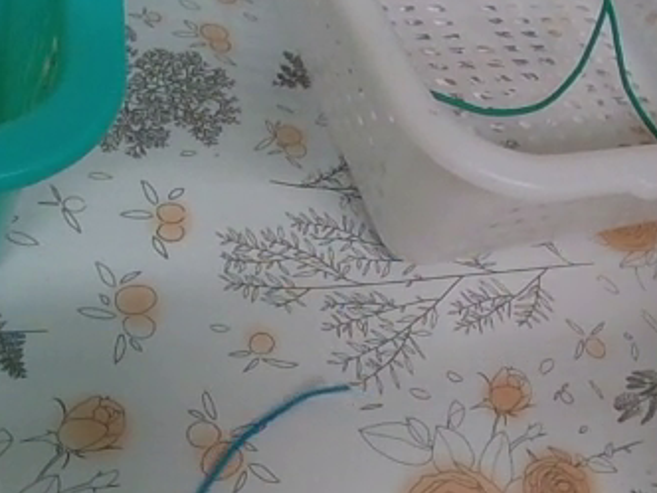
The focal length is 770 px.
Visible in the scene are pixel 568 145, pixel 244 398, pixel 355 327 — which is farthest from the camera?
pixel 568 145

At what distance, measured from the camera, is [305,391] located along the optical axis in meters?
0.26

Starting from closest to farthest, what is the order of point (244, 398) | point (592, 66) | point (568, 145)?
point (244, 398), point (568, 145), point (592, 66)

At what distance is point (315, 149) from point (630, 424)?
165mm

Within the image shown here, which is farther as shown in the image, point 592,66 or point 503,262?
point 592,66

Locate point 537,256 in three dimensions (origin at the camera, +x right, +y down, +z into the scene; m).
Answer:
(0.088, 0.004, 0.315)

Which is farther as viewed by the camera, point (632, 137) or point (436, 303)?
point (632, 137)

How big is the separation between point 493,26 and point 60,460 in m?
0.28

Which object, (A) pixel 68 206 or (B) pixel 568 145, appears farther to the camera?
(B) pixel 568 145

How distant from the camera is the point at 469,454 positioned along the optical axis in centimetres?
25.8

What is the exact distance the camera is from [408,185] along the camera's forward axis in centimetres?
23.8

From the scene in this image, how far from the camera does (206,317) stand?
0.27m

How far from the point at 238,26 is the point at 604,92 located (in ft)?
0.59

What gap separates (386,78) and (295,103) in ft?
0.45

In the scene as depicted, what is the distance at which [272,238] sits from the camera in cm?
28.9

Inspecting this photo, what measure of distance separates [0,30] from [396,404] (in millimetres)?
198

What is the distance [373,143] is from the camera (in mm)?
259

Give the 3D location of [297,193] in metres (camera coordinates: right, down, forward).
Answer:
(-0.011, -0.020, 0.303)

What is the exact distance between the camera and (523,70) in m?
0.37

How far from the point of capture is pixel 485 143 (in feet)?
0.62

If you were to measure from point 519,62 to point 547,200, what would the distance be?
206 millimetres

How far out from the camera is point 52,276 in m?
0.26

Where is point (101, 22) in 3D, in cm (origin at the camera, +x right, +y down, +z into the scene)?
(-4.9, -4.9, 18.1)
